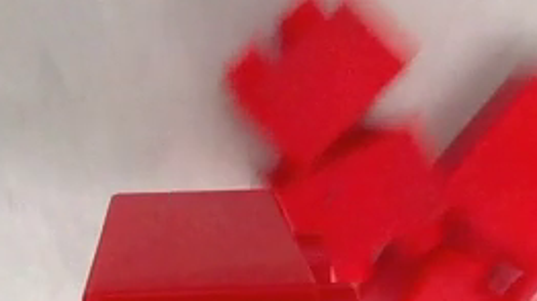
Question: Jaw opening for the red lego at [308, 91]? A rough figure will do. Don't use digits.
Answer: Three centimetres.

Question: depth of the red lego at [308, 91]
A rough figure will do. Don't use digits.
Answer: Fifteen centimetres.

